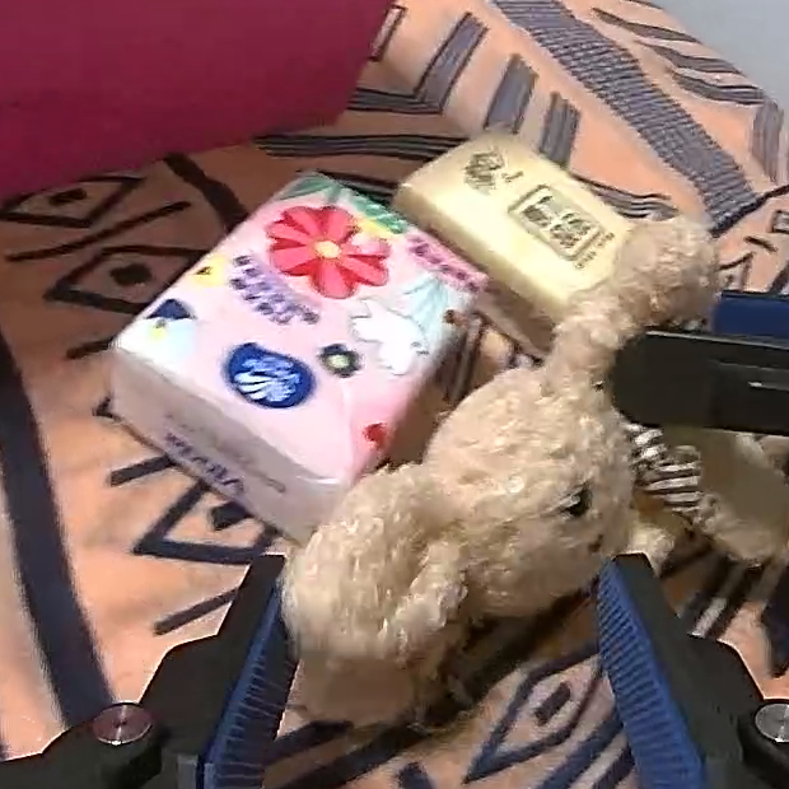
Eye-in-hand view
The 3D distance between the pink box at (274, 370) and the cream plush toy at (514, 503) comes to 5.1 centimeters.
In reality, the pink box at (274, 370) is 5.1 centimeters wide.
